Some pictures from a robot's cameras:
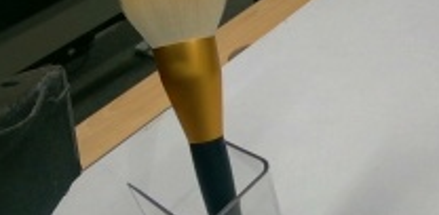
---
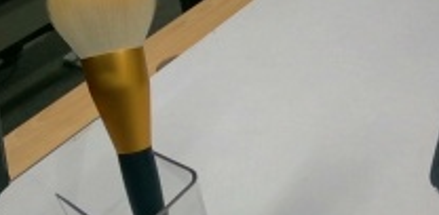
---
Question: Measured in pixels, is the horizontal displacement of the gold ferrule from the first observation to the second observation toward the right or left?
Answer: left

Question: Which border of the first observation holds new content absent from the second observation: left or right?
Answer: left

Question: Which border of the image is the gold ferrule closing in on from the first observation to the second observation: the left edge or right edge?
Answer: left edge

